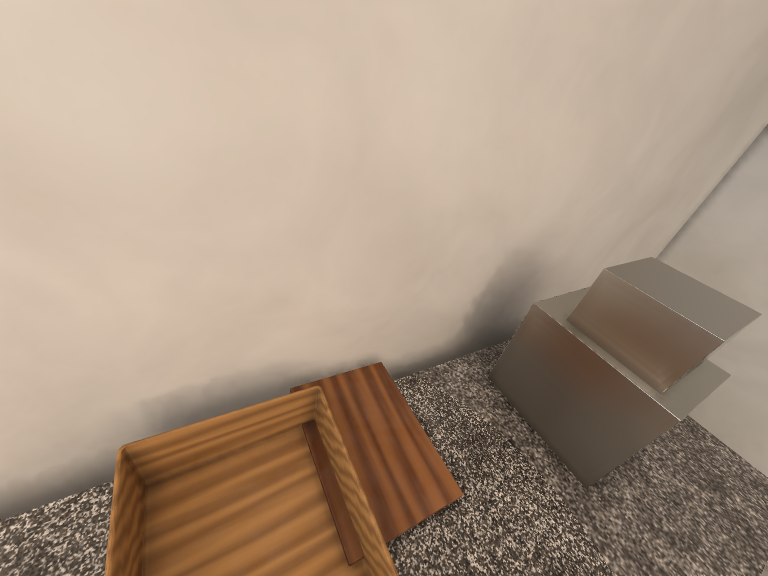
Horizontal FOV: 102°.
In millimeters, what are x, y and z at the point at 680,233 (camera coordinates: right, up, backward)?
(1576, 290, -1660)

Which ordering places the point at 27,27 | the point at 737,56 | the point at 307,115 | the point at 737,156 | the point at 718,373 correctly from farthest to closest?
the point at 737,156, the point at 737,56, the point at 718,373, the point at 307,115, the point at 27,27

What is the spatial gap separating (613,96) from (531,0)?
1.319 feet

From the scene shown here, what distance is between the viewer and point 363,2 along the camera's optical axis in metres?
0.421

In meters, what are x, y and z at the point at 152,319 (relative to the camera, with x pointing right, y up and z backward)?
(-0.407, -0.055, -0.549)

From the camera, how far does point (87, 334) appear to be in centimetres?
51.1

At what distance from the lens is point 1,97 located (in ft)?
1.062

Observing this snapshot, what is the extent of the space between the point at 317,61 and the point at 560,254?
1.060m

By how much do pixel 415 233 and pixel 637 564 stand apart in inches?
34.12

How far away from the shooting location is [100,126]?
1.219 ft

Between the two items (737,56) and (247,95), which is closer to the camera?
(247,95)

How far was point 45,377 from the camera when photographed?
0.521 meters

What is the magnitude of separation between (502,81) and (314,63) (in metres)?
0.371

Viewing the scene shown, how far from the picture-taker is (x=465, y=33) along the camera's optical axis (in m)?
0.510

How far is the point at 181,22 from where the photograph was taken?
0.352m

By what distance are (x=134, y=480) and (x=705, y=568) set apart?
1201 mm

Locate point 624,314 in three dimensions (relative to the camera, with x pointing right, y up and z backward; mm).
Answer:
(520, -57, -676)

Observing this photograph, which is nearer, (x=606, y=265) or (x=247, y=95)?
(x=247, y=95)

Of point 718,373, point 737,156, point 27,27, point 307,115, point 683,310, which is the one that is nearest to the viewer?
point 27,27

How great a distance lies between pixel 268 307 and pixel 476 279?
0.631m

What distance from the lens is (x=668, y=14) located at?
0.697 metres

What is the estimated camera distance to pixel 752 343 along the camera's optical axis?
1498 mm
